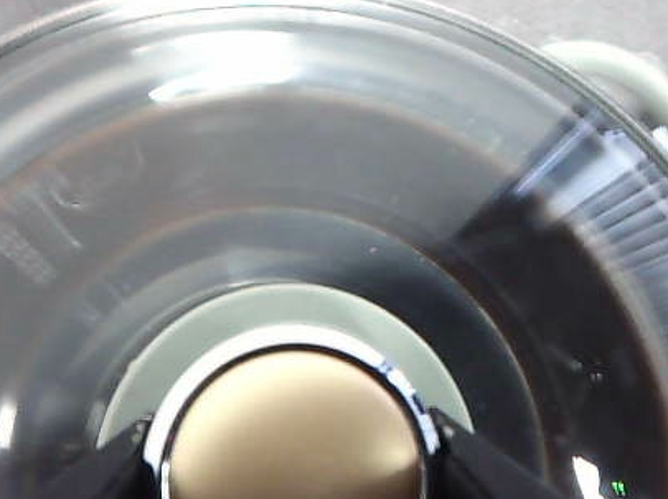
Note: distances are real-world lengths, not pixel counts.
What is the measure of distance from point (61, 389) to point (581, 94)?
4.66 inches

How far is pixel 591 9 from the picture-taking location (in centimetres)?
38.4

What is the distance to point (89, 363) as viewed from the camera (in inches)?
5.94

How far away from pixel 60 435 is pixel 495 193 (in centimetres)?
10.0

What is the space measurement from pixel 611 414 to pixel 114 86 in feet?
0.384

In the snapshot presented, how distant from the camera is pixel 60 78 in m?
0.145

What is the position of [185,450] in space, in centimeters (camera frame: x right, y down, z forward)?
(-2.1, 2.8, 10.4)

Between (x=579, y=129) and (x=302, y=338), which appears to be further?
(x=579, y=129)

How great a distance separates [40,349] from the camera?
0.484 feet

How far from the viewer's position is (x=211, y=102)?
150 mm

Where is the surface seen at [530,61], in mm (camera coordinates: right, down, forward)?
(38, -37, 151)

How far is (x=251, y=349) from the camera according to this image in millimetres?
107

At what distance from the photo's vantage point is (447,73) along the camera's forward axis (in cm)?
15.1

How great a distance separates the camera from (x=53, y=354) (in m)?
0.149

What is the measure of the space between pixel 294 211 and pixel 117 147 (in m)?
0.038

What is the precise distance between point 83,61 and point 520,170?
89 millimetres

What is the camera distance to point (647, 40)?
38.1cm

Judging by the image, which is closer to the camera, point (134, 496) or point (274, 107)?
point (134, 496)

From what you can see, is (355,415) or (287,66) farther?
(287,66)

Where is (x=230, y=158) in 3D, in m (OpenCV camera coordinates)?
(-0.021, -0.018, 0.152)

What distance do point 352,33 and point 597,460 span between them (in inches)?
3.83
